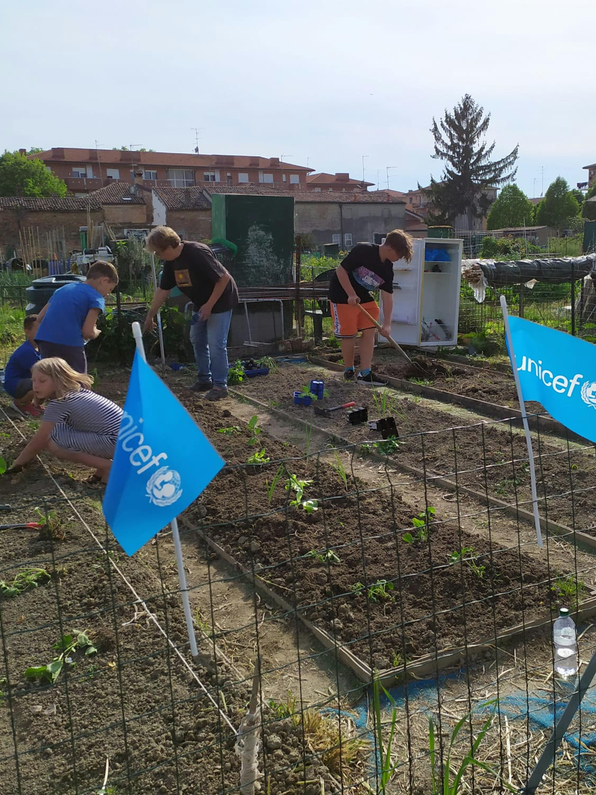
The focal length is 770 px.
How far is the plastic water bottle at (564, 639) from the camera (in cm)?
349.8
